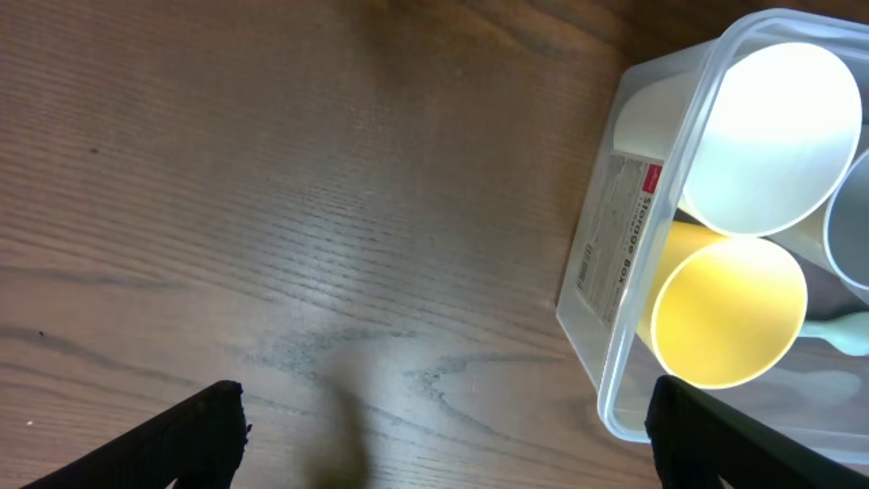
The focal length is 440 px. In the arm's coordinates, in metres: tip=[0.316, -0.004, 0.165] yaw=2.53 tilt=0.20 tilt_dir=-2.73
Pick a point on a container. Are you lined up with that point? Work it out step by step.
Container: at (807, 398)
Where the gripper would land: (405, 218)
Offset right in the image ≈ 0.306 m
Offset up in the image ≈ -0.144 m
Image right, in the arm's axes = (cos(yaw), sin(yaw)) = (cos(2.53), sin(2.53)) = (-0.819, 0.574)
Image up, in the arm's axes = (-sin(yaw), cos(yaw)) = (-0.574, -0.819)
Move = offset right × image right + offset up × image up = 0.306 × (-0.819, 0.574) + (-0.144) × (-0.574, -0.819) = (-0.168, 0.294) m
Goal = tip + move = (0.316, -0.004) + (-0.168, 0.294) = (0.148, 0.290) m
Distance to move = √((-0.168)² + 0.294²) = 0.339 m
Lined up (within 0.02 m)? 0.339 ≥ 0.02, so no
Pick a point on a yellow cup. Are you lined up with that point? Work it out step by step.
Yellow cup: at (728, 296)
Where the gripper would land: (405, 218)
Offset right in the image ≈ 0.168 m
Offset up in the image ≈ -0.030 m
Image right, in the arm's axes = (cos(yaw), sin(yaw)) = (cos(2.53), sin(2.53)) = (-0.819, 0.574)
Image up, in the arm's axes = (-sin(yaw), cos(yaw)) = (-0.574, -0.819)
Move = offset right × image right + offset up × image up = 0.168 × (-0.819, 0.574) + (-0.030) × (-0.574, -0.819) = (-0.120, 0.121) m
Goal = tip + move = (0.316, -0.004) + (-0.120, 0.121) = (0.196, 0.117) m
Distance to move = √((-0.120)² + 0.121²) = 0.170 m
Lined up (within 0.02 m)? 0.170 ≥ 0.02, so no
